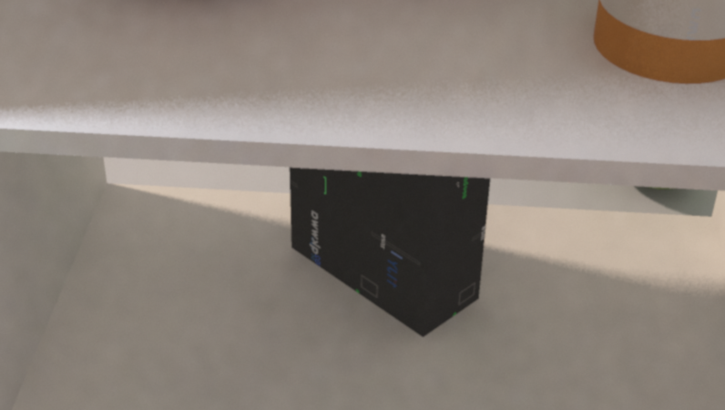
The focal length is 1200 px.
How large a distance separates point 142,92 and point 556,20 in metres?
0.137

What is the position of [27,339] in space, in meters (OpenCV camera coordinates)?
(-0.155, 0.062, 0.554)

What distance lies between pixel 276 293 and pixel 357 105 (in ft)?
0.881

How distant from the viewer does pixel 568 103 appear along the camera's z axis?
35.1 cm

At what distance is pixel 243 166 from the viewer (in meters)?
0.706

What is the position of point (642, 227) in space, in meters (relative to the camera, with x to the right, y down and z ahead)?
(0.153, 0.012, 0.652)

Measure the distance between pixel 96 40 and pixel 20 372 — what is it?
224 mm

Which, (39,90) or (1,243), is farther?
(1,243)

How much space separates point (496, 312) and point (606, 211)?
0.108 metres

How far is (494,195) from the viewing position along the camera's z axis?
27.03 inches

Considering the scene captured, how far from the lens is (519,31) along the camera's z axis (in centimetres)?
38.5

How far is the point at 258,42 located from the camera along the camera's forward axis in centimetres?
37.7

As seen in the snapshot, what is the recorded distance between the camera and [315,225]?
0.605m

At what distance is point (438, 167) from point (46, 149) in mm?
111

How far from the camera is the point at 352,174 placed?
563mm

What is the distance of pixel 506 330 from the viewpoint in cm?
58.4

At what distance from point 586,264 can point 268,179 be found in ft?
0.627

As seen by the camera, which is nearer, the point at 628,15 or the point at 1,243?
the point at 628,15

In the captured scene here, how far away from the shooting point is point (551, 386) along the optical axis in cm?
55.3

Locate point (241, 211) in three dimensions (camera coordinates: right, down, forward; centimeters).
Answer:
(-6.6, 0.4, 65.7)
